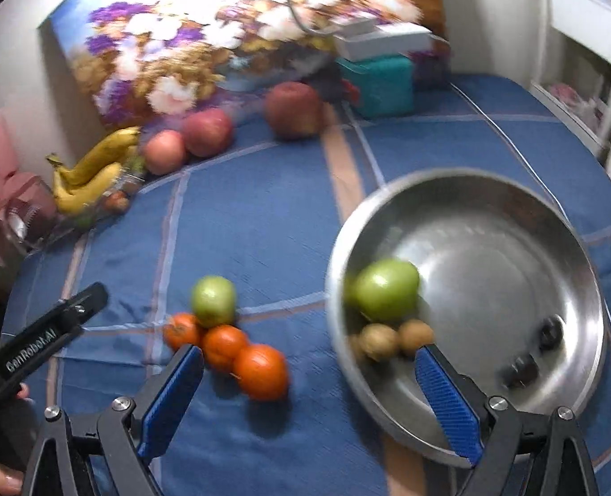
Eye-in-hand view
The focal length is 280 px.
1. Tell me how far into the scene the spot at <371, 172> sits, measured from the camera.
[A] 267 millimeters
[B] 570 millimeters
[A] 267 millimeters
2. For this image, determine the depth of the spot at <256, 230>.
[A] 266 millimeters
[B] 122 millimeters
[A] 266 millimeters
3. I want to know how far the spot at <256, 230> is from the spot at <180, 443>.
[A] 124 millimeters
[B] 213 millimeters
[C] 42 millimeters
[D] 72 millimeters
[B] 213 millimeters
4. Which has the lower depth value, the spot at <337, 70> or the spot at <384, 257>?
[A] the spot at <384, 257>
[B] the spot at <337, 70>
[A] the spot at <384, 257>
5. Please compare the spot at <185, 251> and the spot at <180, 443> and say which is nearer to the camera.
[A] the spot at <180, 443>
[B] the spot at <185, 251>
[A] the spot at <180, 443>
